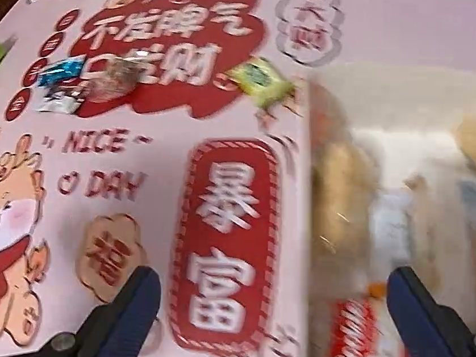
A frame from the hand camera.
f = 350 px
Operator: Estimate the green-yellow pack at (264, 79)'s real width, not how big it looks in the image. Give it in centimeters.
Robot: 4.4 centimeters
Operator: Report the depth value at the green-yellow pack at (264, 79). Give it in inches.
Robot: 14.2 inches
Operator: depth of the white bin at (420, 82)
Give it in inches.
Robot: 10.7 inches
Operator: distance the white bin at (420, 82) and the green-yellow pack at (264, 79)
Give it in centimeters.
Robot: 16.4 centimeters
